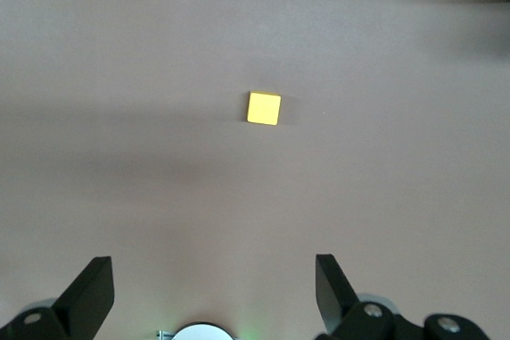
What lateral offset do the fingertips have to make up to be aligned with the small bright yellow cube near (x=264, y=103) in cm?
right 6.0
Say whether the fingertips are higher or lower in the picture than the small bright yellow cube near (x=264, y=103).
lower
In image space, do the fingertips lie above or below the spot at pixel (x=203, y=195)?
below
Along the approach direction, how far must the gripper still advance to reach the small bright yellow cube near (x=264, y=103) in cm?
43.1
